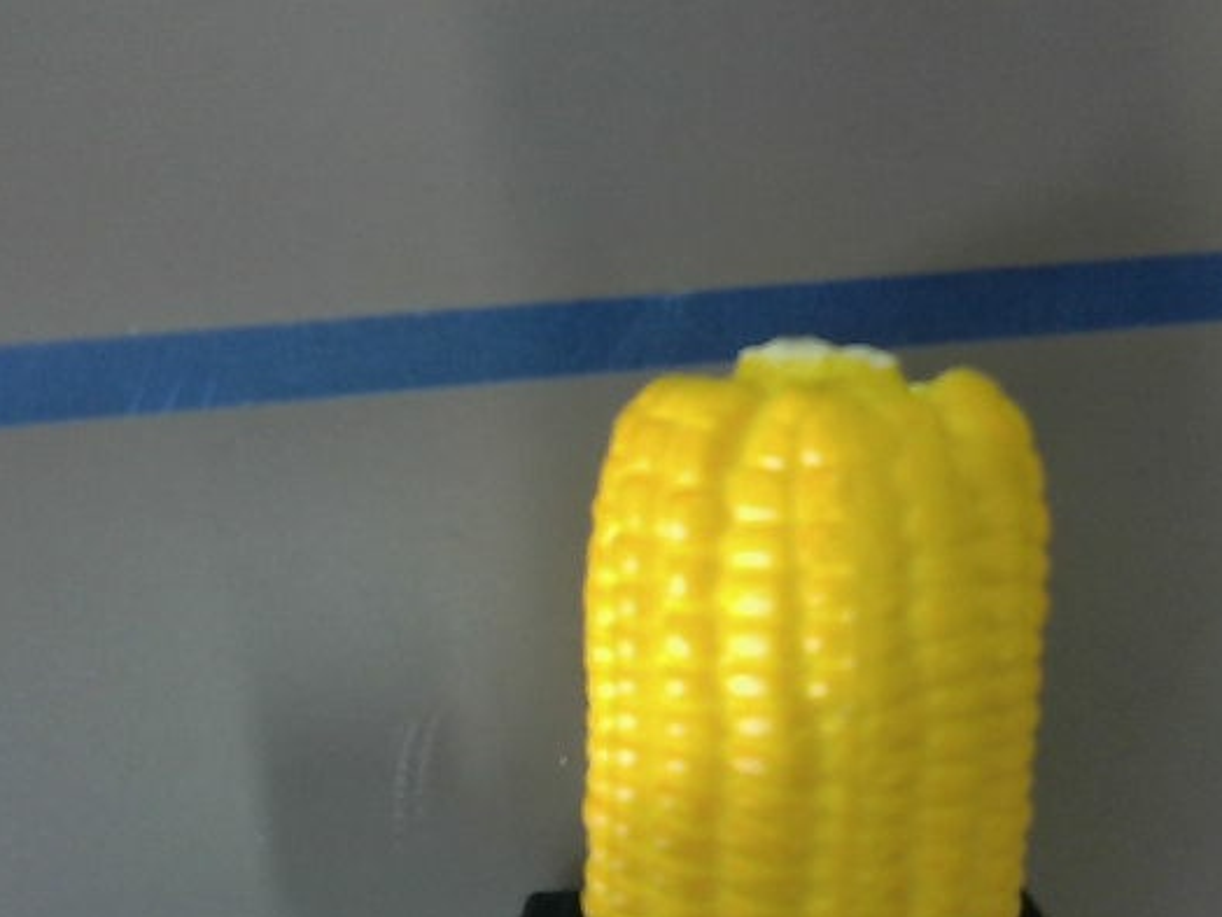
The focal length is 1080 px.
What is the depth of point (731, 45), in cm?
14.2
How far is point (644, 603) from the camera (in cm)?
11.0
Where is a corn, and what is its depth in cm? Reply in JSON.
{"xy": [815, 589], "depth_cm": 10.5}
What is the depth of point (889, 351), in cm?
15.0
